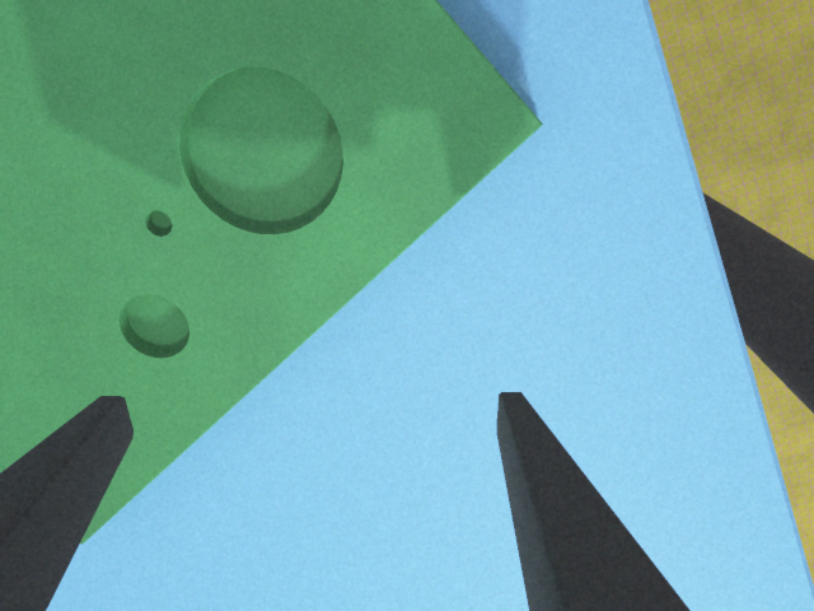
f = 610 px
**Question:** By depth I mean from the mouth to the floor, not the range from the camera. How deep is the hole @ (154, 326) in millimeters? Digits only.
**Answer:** 6

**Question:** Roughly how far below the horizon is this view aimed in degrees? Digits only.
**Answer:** 66

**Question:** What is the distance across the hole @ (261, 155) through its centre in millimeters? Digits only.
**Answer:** 44

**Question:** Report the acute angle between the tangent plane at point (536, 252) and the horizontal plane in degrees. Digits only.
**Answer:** 0

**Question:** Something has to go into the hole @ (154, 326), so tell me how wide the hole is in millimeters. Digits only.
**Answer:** 22

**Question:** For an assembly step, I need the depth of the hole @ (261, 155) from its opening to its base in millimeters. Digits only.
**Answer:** 6

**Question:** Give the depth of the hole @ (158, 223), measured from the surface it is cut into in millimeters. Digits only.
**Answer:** 4

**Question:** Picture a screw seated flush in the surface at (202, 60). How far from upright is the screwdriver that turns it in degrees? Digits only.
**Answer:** 0

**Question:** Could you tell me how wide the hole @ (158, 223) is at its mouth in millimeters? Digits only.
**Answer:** 8

